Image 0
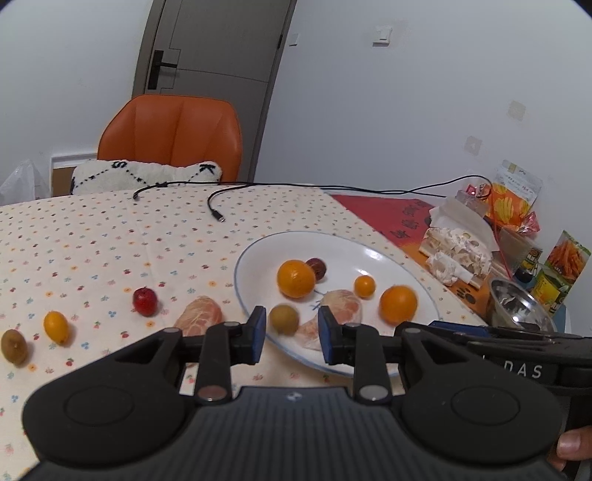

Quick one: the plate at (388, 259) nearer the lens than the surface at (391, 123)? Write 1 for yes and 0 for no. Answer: 1
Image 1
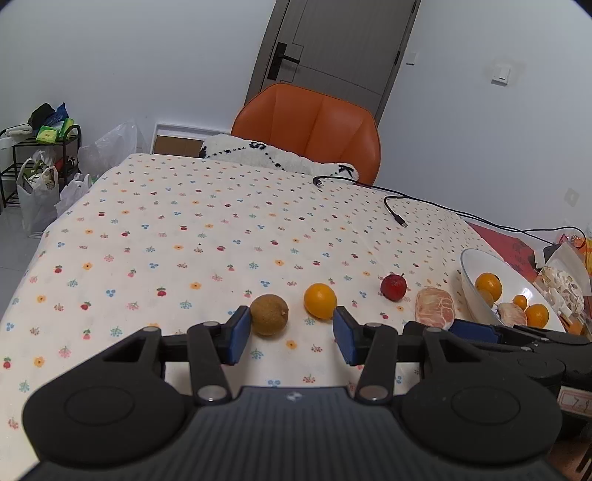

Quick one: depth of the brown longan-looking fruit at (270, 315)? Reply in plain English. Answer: Depth: 16.5 centimetres.
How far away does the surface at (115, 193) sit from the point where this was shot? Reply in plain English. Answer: That's 26.1 centimetres.
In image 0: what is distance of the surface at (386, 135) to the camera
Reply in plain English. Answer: Looks like 100.2 centimetres.
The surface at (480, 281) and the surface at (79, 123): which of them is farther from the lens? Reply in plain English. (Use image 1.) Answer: That's the surface at (79, 123).
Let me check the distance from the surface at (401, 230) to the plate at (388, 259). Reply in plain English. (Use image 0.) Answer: 26.3 centimetres
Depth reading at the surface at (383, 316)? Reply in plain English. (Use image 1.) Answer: About 22.5 centimetres.
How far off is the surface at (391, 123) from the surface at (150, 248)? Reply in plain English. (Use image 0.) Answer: Best guess: 100.4 centimetres.
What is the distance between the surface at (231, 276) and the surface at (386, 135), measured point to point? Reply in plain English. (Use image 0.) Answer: Around 96.2 centimetres, point to point.
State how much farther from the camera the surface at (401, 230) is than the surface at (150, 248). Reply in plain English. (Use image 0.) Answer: By about 26.4 centimetres.
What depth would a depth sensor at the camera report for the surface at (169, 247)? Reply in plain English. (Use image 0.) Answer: Somewhere near 31.3 centimetres.
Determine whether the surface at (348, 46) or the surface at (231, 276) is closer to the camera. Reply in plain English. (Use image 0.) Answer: Closer: the surface at (231, 276)
